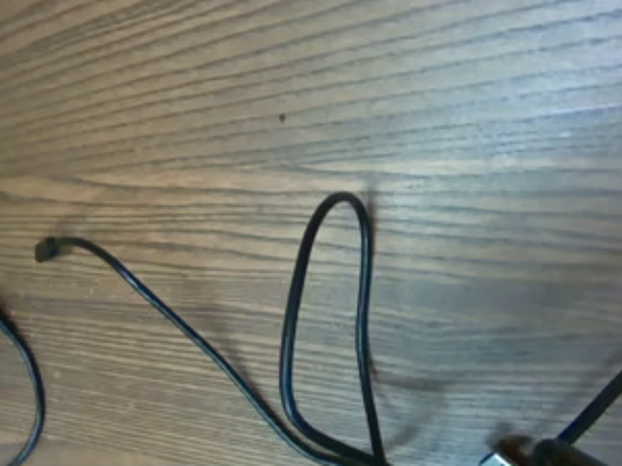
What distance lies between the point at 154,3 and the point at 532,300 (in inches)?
9.17

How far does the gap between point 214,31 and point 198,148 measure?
0.059 meters

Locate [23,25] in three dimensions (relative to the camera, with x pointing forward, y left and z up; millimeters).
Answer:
(369, 168, 122)

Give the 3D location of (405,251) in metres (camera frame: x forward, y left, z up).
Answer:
(0.312, -0.041, -0.008)

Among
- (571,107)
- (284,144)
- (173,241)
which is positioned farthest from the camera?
(173,241)

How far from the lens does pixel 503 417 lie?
307mm

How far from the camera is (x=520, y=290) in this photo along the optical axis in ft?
0.982

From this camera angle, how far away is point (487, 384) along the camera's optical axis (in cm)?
30.8

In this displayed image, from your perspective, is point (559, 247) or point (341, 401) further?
point (341, 401)

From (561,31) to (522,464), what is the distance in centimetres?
18.3

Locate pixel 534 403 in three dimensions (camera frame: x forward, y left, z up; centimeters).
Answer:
(30.2, -9.4, -7.3)

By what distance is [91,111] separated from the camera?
0.359 m

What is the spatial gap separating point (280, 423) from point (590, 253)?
164mm

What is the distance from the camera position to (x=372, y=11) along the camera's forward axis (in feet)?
1.004

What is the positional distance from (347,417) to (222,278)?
0.303 feet

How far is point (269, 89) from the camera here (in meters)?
0.325

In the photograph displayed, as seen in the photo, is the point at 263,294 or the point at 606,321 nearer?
the point at 606,321

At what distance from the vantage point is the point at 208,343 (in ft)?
1.146

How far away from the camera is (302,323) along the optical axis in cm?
33.2

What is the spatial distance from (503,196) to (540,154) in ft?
0.072

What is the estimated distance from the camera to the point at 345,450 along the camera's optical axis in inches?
13.00

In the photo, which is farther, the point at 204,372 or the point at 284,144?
the point at 204,372

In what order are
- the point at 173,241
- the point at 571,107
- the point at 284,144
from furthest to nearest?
the point at 173,241 > the point at 284,144 > the point at 571,107
